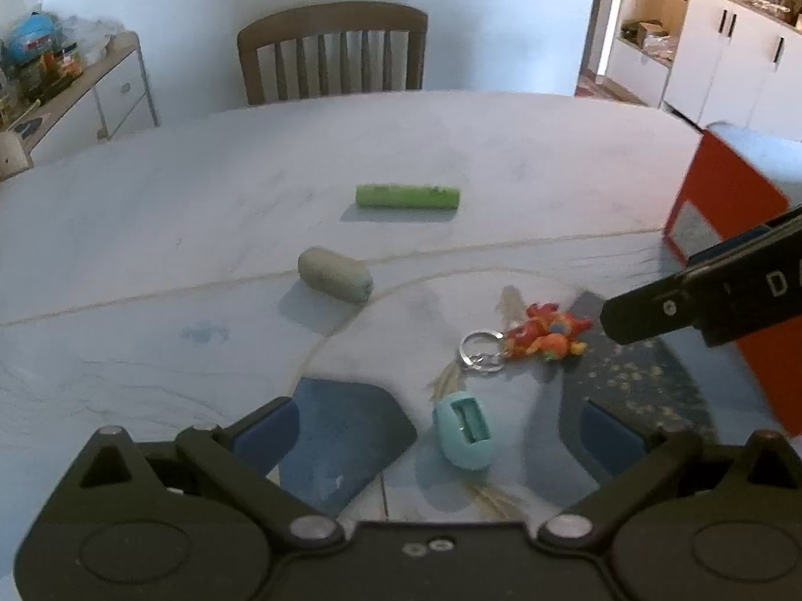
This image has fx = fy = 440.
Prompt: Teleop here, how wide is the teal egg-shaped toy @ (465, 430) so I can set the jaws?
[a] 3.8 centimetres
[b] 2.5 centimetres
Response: b

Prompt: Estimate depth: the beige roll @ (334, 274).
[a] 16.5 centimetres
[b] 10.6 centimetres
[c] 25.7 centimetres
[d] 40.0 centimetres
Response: c

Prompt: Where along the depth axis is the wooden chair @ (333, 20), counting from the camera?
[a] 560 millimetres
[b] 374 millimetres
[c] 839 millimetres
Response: c

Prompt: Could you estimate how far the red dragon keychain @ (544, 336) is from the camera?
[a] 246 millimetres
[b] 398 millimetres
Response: a

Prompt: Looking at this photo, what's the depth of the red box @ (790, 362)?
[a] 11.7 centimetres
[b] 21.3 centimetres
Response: b

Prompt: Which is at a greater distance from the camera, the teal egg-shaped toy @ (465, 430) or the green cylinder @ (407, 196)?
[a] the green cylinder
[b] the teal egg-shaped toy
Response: a

